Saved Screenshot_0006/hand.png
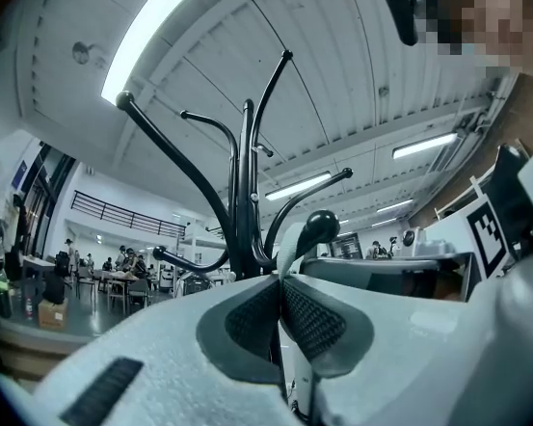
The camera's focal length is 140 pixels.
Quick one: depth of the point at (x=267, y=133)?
It's about 169cm away.

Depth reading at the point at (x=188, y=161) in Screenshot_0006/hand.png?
Its depth is about 15cm.

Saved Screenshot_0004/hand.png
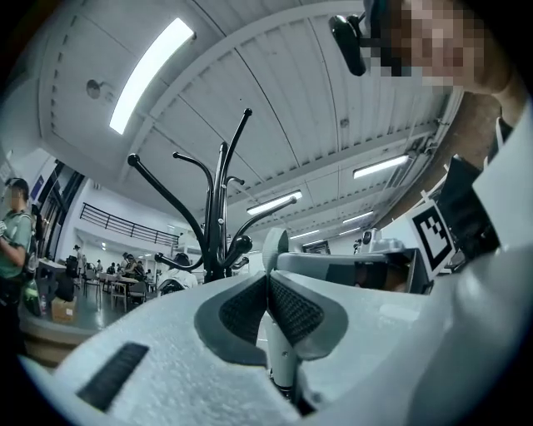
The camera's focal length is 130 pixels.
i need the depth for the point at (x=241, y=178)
The depth is 219cm.

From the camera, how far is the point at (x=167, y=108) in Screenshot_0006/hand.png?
About 121cm from the camera.

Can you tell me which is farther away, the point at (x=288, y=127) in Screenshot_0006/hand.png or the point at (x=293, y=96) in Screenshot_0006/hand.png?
Looks like the point at (x=288, y=127) in Screenshot_0006/hand.png.

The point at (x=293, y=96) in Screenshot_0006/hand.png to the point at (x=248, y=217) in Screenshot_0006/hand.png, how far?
About 161cm.

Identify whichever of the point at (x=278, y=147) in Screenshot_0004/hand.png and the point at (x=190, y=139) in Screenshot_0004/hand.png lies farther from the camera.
The point at (x=278, y=147) in Screenshot_0004/hand.png.

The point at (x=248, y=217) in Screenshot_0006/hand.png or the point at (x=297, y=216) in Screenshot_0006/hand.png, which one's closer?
The nearer one is the point at (x=248, y=217) in Screenshot_0006/hand.png.

